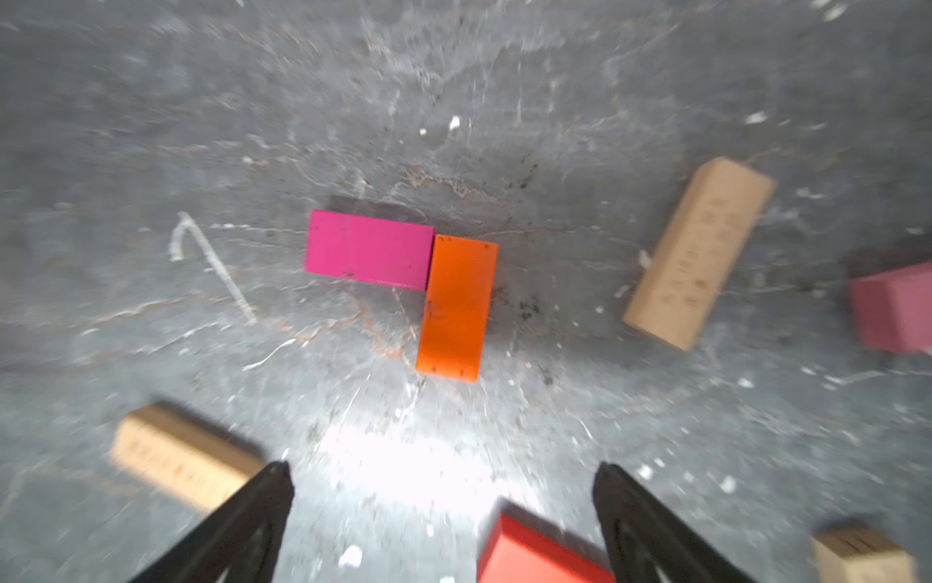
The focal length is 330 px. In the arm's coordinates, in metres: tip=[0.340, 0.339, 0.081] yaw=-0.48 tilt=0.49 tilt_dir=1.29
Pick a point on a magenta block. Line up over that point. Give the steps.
Magenta block: at (367, 249)
Where the gripper would land: (465, 401)
Offset right in the image ≈ -0.045 m
Offset up in the image ≈ 0.069 m
Image right, in the arm's axes = (cos(yaw), sin(yaw)) = (cos(-0.48), sin(-0.48)) = (0.887, -0.462)
Image up, in the arm's axes = (-sin(yaw), cos(yaw)) = (0.462, 0.887)
Move = offset right · image right + offset up · image up = -0.045 · (0.887, -0.462) + 0.069 · (0.462, 0.887) = (-0.008, 0.082) m
Goal = tip + move = (0.340, 0.339) + (-0.008, 0.082) = (0.332, 0.421) m
Length of the move = √((-0.008)² + 0.082²) = 0.082 m
Already lined up (within 0.02 m)? 0.082 ≥ 0.02, so no
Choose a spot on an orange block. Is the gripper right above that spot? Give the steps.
Orange block: at (461, 278)
Where the gripper would land: (465, 401)
Offset right in the image ≈ 0.000 m
Offset up in the image ≈ 0.057 m
Image right, in the arm's axes = (cos(yaw), sin(yaw)) = (cos(-0.48), sin(-0.48)) = (0.887, -0.462)
Image up, in the arm's axes = (-sin(yaw), cos(yaw)) = (0.462, 0.887)
Move = offset right · image right + offset up · image up = 0.000 · (0.887, -0.462) + 0.057 · (0.462, 0.887) = (0.026, 0.051) m
Goal = tip + move = (0.340, 0.339) + (0.026, 0.051) = (0.366, 0.390) m
Length of the move = √(0.026² + 0.051²) = 0.057 m
Lined up (within 0.02 m)? 0.057 ≥ 0.02, so no
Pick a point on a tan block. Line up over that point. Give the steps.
Tan block: at (723, 201)
Where the gripper would land: (465, 401)
Offset right in the image ≈ 0.111 m
Offset up in the image ≈ 0.087 m
Image right, in the arm's axes = (cos(yaw), sin(yaw)) = (cos(-0.48), sin(-0.48)) = (0.887, -0.462)
Image up, in the arm's axes = (-sin(yaw), cos(yaw)) = (0.462, 0.887)
Move = offset right · image right + offset up · image up = 0.111 · (0.887, -0.462) + 0.087 · (0.462, 0.887) = (0.139, 0.026) m
Goal = tip + move = (0.340, 0.339) + (0.139, 0.026) = (0.479, 0.365) m
Length of the move = √(0.139² + 0.026²) = 0.141 m
Already lined up (within 0.02 m)? 0.141 ≥ 0.02, so no
